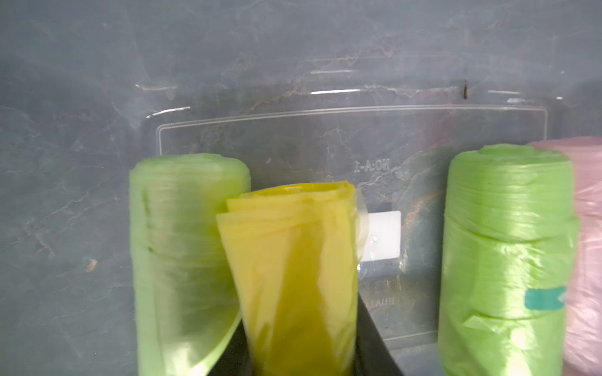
How far apart sideways are the gripper tips and the brighter green roll at (511,232), and in what direction?
1: 9.8 centimetres to the left 2: 9.8 centimetres to the right
2
Ignoring left-right and up-down, how far ahead of the fingers along the gripper's axis is the brighter green roll at (511,232)?
1.6 centimetres
